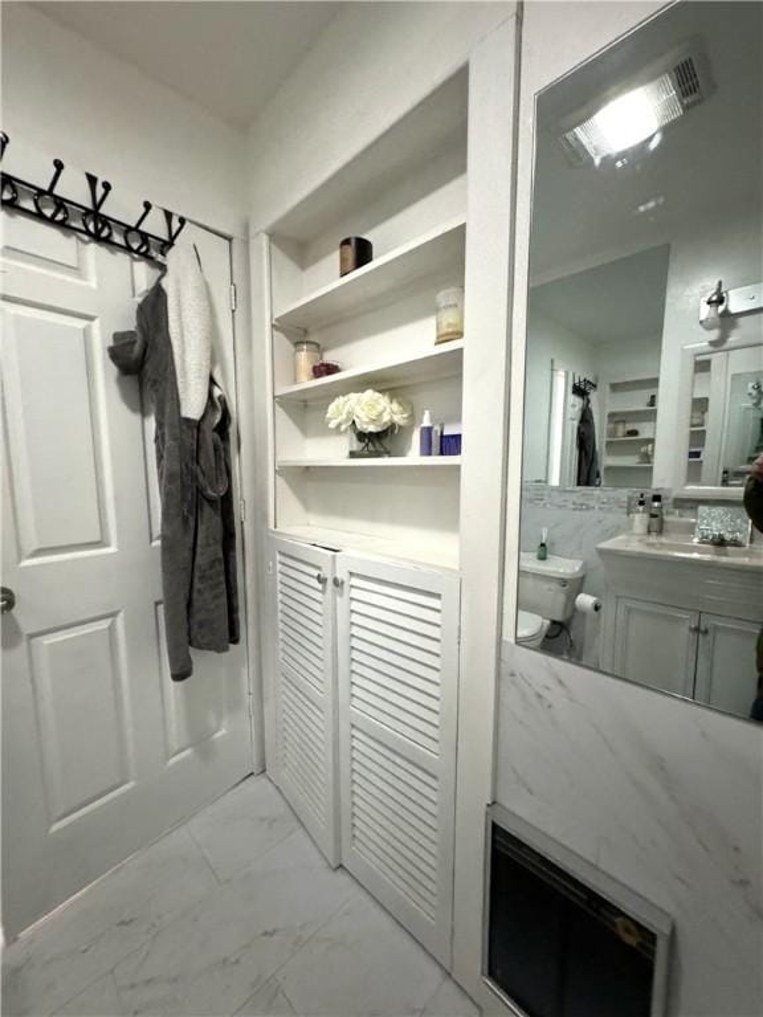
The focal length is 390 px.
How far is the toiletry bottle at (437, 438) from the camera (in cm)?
105.4
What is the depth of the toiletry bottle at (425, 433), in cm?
106.8
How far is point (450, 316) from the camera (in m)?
0.946
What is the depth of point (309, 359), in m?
1.408
